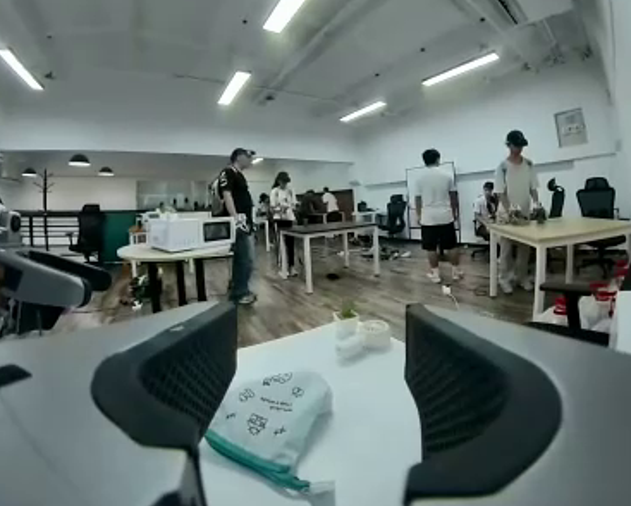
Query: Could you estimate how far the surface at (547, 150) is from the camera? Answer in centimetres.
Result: About 306.0cm
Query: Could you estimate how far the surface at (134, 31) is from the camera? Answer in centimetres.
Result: About 241.0cm
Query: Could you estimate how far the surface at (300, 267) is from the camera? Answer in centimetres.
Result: About 413.2cm
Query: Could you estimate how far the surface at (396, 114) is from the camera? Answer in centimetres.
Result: About 522.8cm
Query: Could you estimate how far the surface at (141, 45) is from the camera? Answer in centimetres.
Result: About 275.0cm
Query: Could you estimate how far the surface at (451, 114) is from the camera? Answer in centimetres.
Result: About 419.3cm
